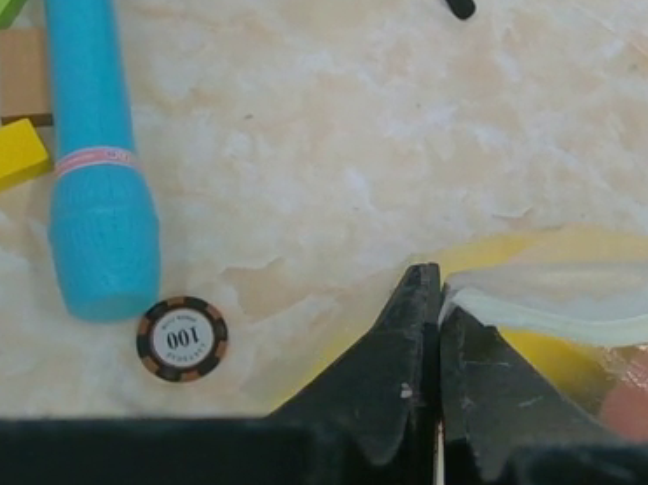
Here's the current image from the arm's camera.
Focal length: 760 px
[request] Hey, how wide's the poker chip, in cm?
[reply] Approximately 4.0 centimetres
[request] From this vantage point, how far off is the poker chip, in cm?
[reply] Approximately 34.2 centimetres
[request] distance from camera to the blue cylinder, in cm?
[reply] Approximately 33.9 centimetres
[request] Calculate the distance from the poker chip seen at (182, 341) to the blue cylinder seen at (91, 124). Report lengths in cm.
[reply] Approximately 10.6 centimetres
